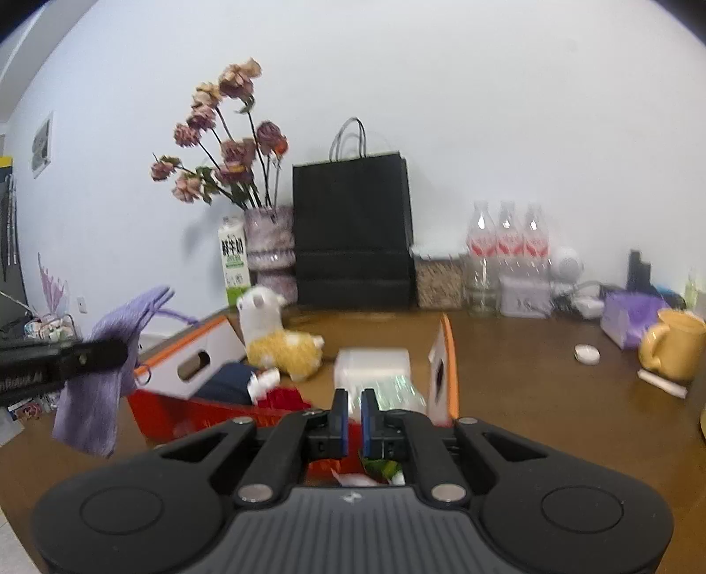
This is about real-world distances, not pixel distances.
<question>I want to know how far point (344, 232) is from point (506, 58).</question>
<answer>590mm.</answer>
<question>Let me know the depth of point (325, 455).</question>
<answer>91mm.</answer>
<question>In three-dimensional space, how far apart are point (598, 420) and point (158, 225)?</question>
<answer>1249mm.</answer>
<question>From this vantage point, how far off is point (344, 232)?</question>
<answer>679mm.</answer>
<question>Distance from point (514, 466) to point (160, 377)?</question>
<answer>380mm.</answer>
